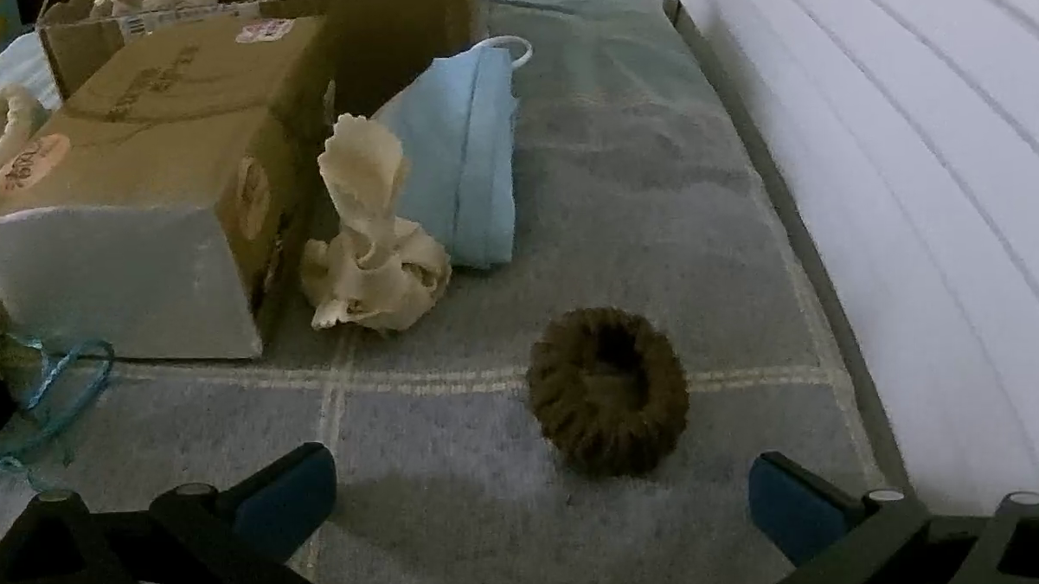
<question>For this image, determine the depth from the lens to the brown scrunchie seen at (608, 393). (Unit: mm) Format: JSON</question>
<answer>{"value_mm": 157}</answer>
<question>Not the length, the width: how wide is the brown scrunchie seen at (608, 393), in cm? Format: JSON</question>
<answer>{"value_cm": 4.1}</answer>
